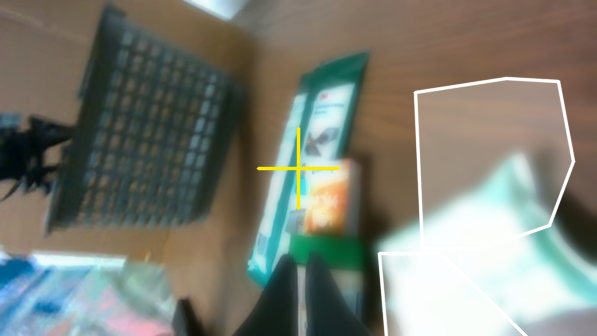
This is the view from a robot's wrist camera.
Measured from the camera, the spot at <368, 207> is 28.2 cm away.
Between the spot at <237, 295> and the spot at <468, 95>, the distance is 41.6 cm.
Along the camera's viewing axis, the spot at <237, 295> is 47.0 cm out.
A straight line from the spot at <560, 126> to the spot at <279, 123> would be 36.0 cm long.
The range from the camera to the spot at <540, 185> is 17.4 cm.
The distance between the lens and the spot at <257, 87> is 59.6 cm.
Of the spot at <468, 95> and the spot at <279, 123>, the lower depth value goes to the spot at <468, 95>.
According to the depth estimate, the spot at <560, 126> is 17.2 cm from the camera.
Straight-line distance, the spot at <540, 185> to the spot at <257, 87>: 50.3 cm.
